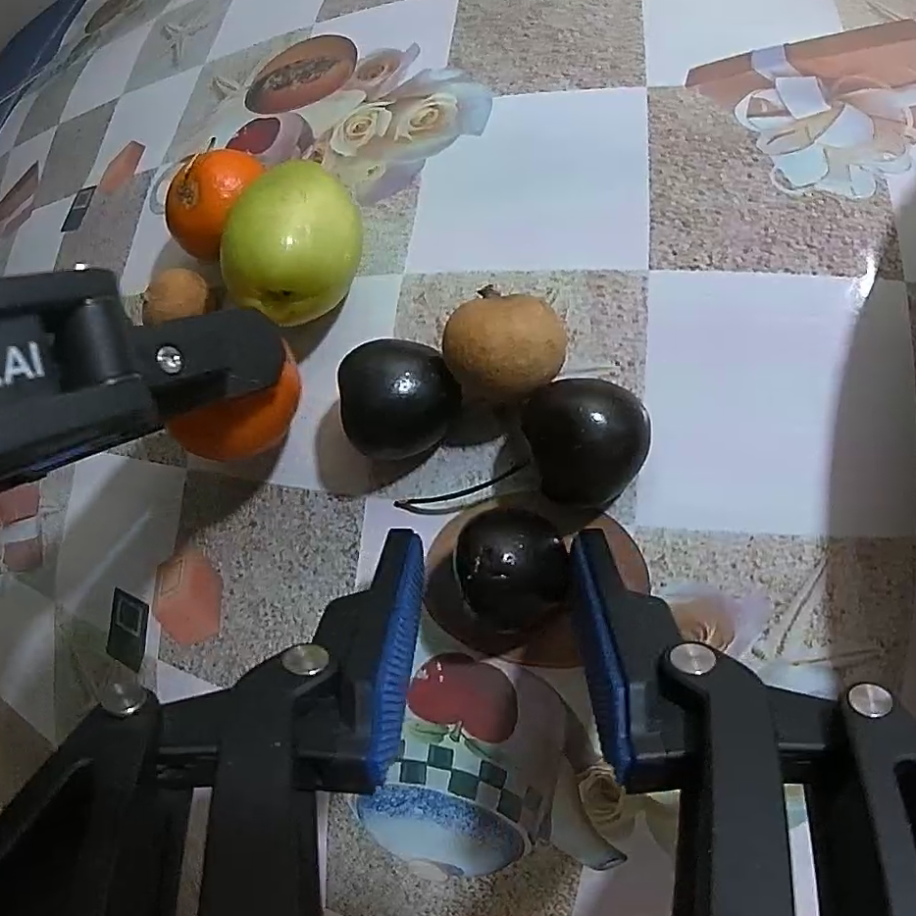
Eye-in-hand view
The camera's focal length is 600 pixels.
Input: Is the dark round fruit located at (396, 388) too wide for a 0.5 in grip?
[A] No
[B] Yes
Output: [B] Yes
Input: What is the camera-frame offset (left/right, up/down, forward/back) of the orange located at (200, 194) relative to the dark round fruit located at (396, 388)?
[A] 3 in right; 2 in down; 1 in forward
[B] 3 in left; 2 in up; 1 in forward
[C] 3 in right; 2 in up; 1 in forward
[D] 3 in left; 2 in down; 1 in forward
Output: [B] 3 in left; 2 in up; 1 in forward
